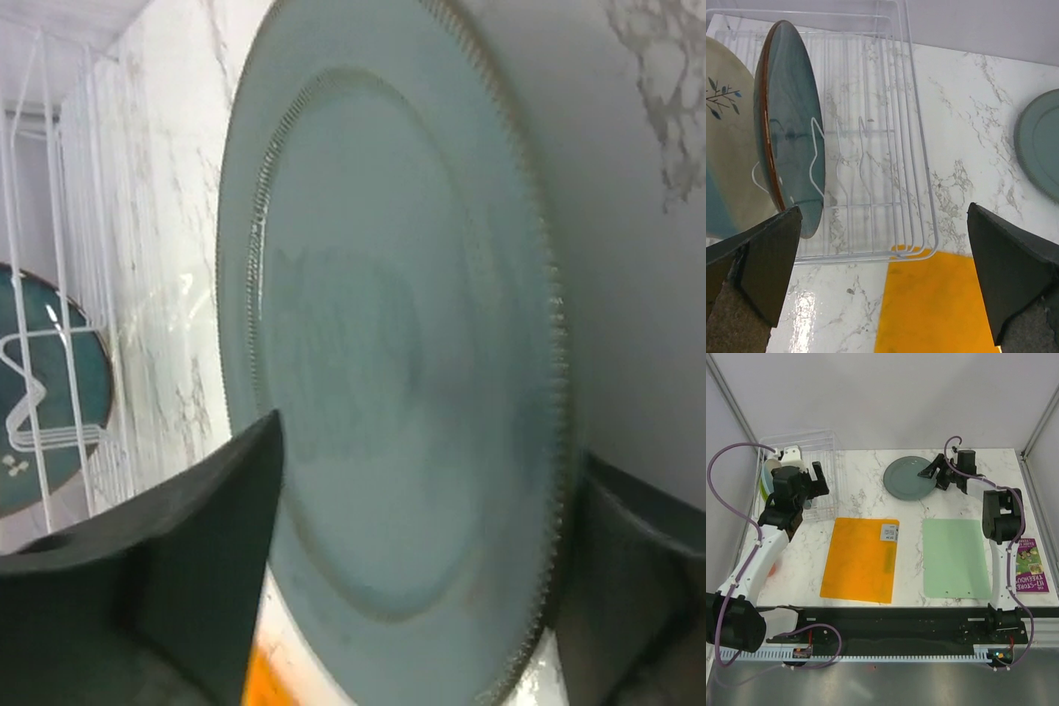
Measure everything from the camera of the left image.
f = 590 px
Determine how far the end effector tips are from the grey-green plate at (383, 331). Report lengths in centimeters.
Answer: 5.2
